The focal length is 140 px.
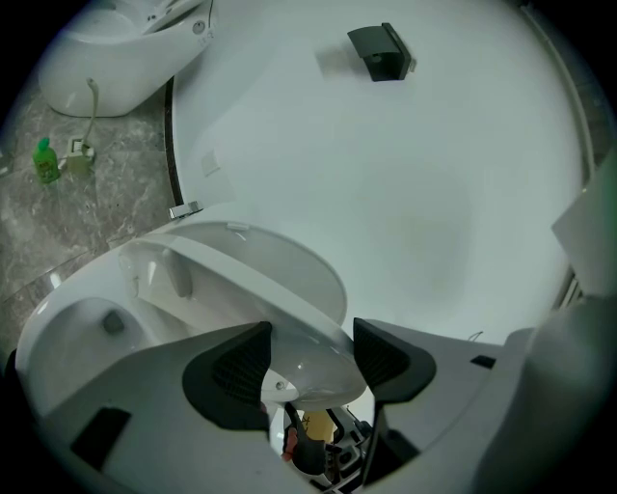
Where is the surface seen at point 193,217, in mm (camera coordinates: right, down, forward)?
(-197, -52, 204)

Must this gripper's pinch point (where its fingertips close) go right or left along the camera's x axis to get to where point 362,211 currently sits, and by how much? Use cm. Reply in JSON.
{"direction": "right", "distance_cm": 14.9}

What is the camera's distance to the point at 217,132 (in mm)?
429

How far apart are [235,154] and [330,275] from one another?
544 mm

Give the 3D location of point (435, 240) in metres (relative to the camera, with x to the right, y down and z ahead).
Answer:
(0.395, -0.025, 0.378)

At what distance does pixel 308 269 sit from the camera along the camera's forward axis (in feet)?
0.661

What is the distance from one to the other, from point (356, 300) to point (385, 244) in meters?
0.241

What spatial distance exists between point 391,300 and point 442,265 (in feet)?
0.716

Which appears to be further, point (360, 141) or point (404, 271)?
point (404, 271)

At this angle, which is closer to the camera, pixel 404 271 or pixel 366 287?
pixel 404 271

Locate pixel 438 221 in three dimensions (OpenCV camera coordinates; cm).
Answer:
(39.0, -8.3, 35.7)

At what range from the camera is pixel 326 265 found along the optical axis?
19.9cm

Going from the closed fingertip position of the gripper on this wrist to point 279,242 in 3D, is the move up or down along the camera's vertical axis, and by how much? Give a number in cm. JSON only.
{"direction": "up", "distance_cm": 6.1}

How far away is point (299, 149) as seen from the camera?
39.5 cm

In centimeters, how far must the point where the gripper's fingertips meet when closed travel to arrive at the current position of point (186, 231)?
22.3

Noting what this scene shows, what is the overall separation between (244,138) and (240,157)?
71 mm

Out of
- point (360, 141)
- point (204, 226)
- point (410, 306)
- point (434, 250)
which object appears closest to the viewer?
point (204, 226)

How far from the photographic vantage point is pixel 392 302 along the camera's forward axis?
490 mm

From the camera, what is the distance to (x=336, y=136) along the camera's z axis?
356 mm

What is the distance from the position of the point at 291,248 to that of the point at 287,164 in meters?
0.353

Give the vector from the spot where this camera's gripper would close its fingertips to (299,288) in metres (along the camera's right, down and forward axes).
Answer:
(-0.024, 0.005, 0.102)

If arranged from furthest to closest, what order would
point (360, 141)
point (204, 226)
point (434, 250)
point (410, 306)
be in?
point (410, 306)
point (434, 250)
point (360, 141)
point (204, 226)

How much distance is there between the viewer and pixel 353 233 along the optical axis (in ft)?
1.460

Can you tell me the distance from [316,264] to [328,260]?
0.996ft

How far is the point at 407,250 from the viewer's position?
41.5cm

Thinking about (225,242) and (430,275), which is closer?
(225,242)

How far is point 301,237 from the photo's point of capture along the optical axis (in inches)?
19.47
